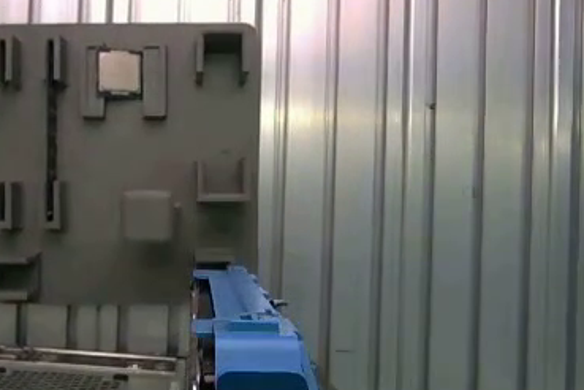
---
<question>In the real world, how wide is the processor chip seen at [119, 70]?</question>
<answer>32 mm</answer>
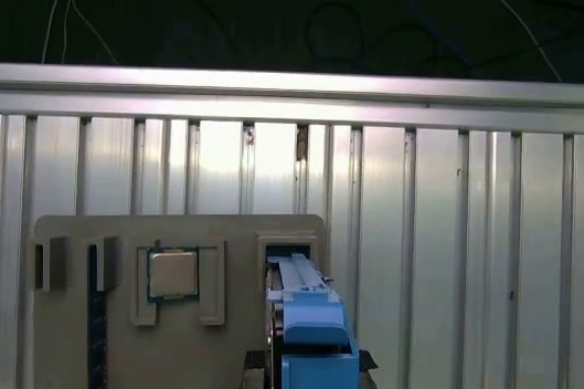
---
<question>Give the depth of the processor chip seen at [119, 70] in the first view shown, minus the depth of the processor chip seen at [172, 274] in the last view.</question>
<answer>180 mm</answer>
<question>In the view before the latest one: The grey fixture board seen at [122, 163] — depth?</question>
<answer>489 mm</answer>
